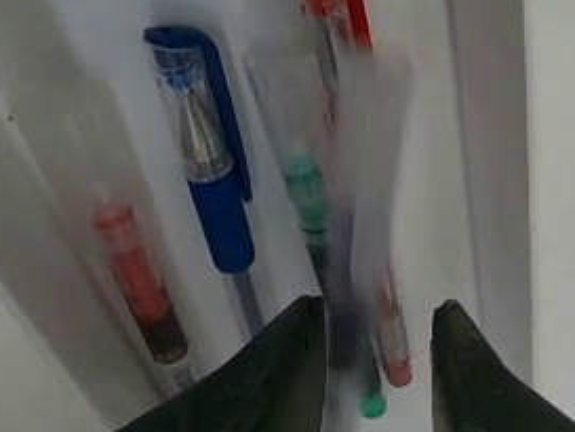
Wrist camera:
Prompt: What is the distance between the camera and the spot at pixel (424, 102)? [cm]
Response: Roughly 18.6 centimeters from the viewpoint.

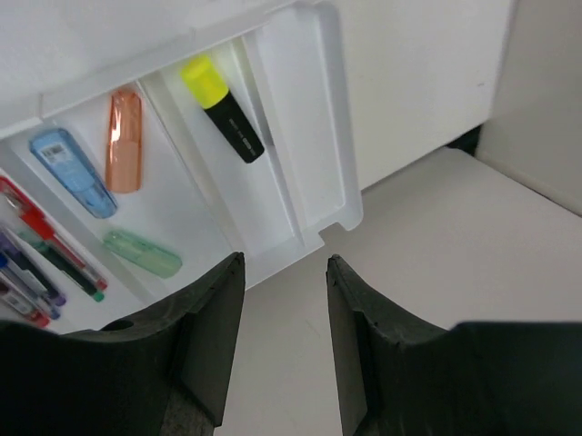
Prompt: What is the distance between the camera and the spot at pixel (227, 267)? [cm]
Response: Roughly 12.2 centimeters from the viewpoint.

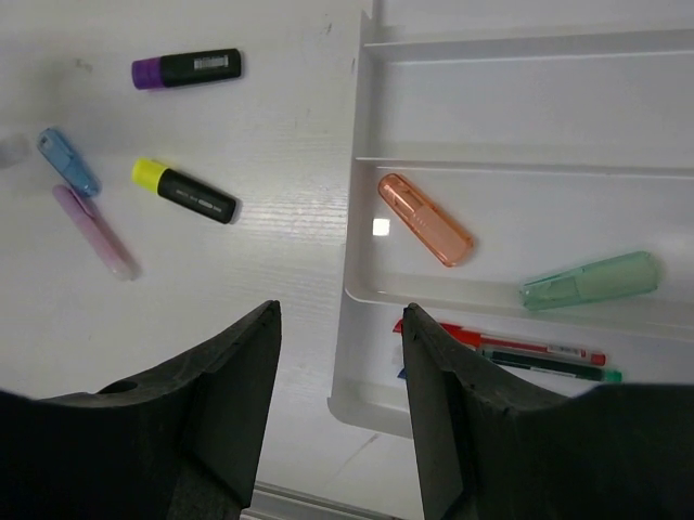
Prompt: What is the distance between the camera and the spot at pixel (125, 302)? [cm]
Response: Roughly 42.4 centimeters from the viewpoint.

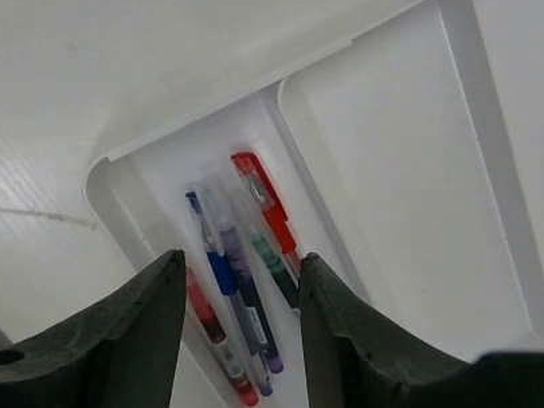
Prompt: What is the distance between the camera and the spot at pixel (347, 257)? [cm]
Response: Roughly 31.1 centimeters from the viewpoint.

